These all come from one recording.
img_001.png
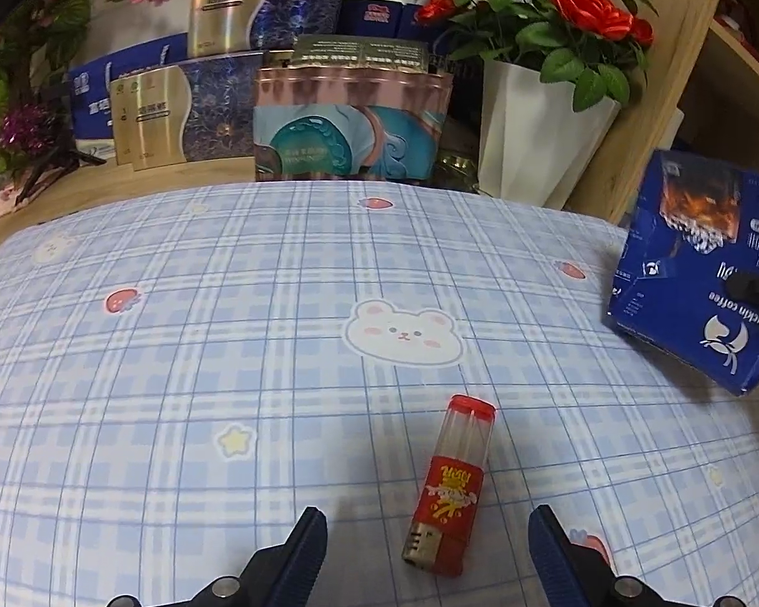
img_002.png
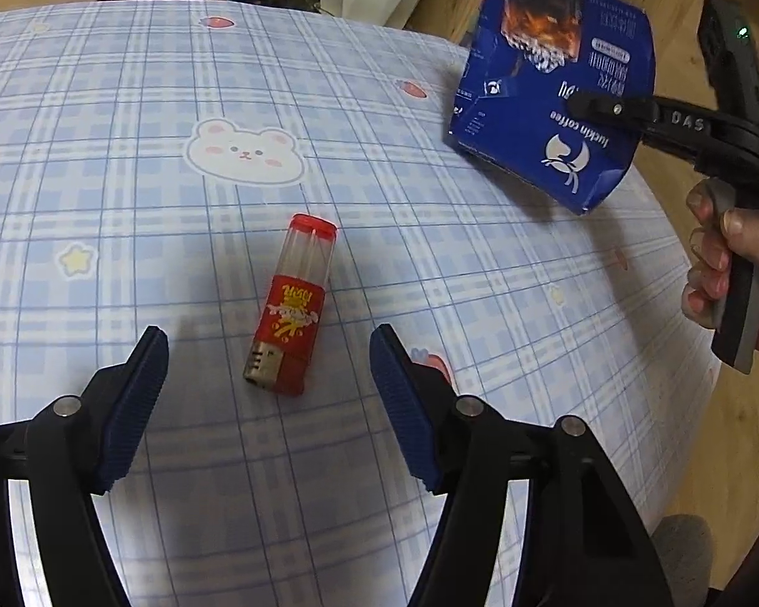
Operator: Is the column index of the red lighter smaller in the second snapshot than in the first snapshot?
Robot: Yes.
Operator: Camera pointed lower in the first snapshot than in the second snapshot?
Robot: No.
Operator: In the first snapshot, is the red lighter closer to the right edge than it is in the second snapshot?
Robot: Yes.
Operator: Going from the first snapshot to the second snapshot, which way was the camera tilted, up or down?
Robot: Down.
